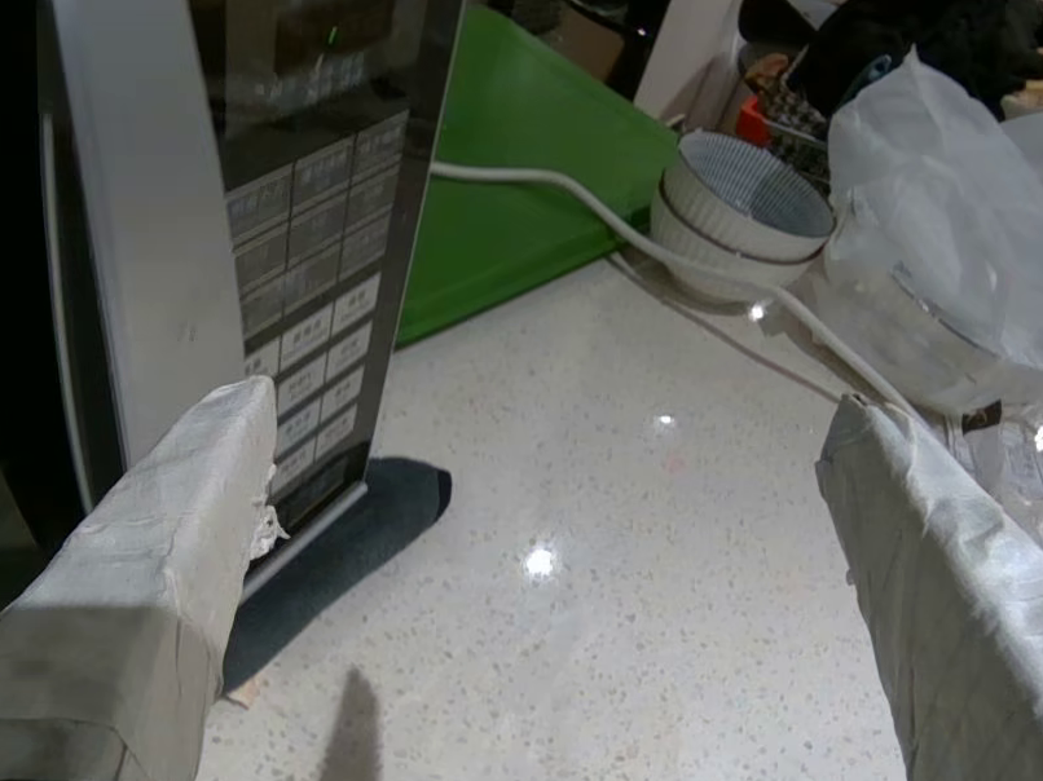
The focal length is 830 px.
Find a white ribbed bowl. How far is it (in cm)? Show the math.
Pixel: (740, 194)
Opposite edges: (677, 159), (822, 244)
Apparent size = sqrt((822 - 677)^2 + (244 - 159)^2) = 168 px
Actual size ≈ 10.3 cm
Distance = focal length * actual size / apparent size = 830 * 10.3 / 168 = 50.9 cm
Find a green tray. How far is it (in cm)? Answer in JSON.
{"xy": [533, 117], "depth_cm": 64.7}
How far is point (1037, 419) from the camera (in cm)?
48.7
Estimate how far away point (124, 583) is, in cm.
8.5
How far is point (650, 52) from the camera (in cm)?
137.7
